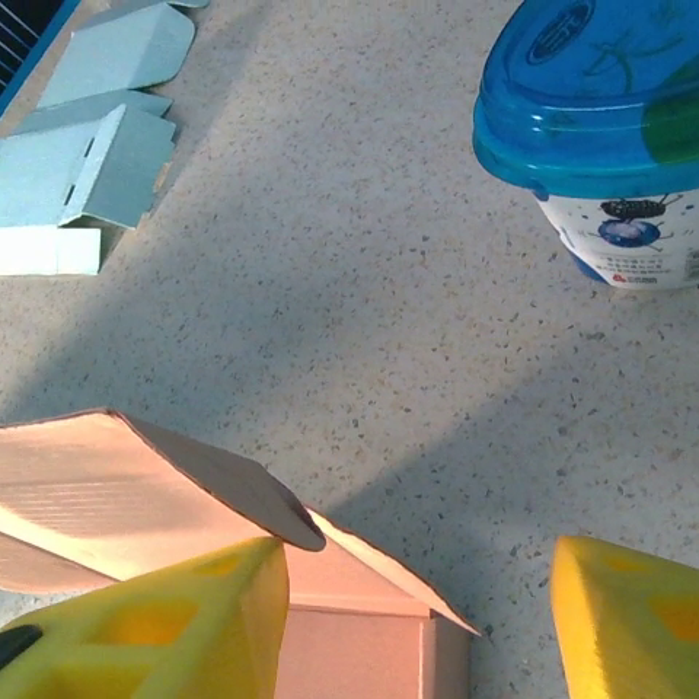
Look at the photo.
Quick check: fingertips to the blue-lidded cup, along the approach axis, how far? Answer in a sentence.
The remaining forward travel before the fingers are even with the blue-lidded cup is 0.099 metres.
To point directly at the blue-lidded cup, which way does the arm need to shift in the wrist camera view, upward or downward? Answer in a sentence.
From the wrist cam's viewpoint, getting the tool on the blue-lidded cup means going up.
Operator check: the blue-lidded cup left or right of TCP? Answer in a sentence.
To bring the tool in line with the blue-lidded cup, nudge it right.
